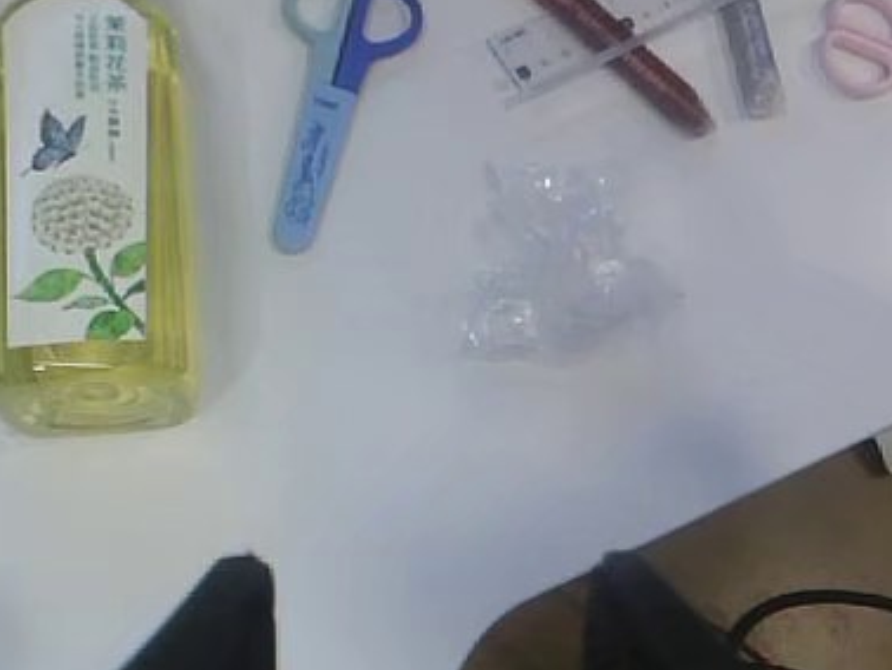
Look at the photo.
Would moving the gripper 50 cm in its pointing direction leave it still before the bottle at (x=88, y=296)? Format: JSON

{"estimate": false}

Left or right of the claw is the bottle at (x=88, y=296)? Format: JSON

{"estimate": "left"}

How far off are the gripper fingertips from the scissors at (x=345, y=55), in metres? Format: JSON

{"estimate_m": 0.347}

